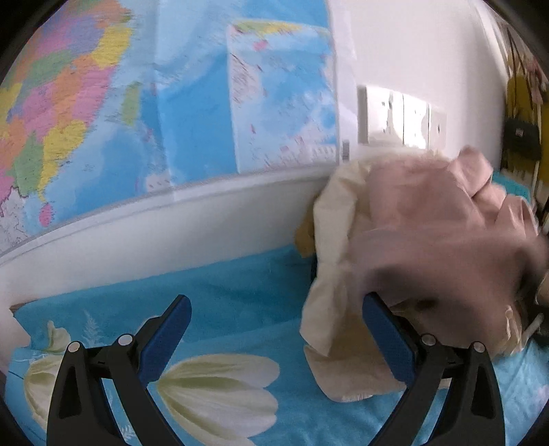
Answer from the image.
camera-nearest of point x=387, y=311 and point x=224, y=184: point x=387, y=311
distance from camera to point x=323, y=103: 8.5 inches
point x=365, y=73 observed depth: 8.2 inches
